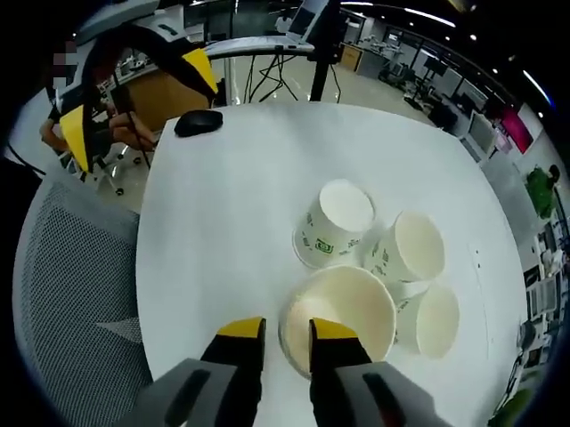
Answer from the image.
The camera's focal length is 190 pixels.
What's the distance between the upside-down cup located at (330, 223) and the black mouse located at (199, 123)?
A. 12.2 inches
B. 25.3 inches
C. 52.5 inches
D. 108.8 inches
A.
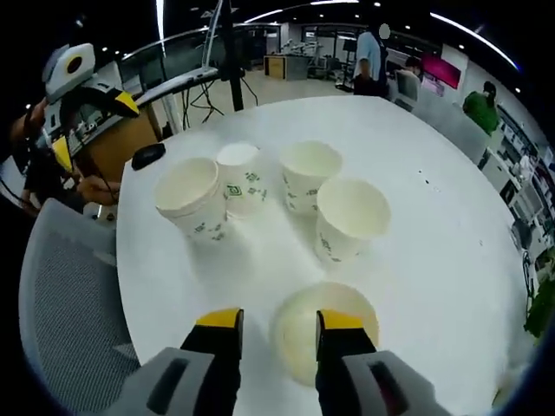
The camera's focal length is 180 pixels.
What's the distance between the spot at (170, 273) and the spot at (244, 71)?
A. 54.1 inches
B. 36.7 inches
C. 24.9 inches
C.
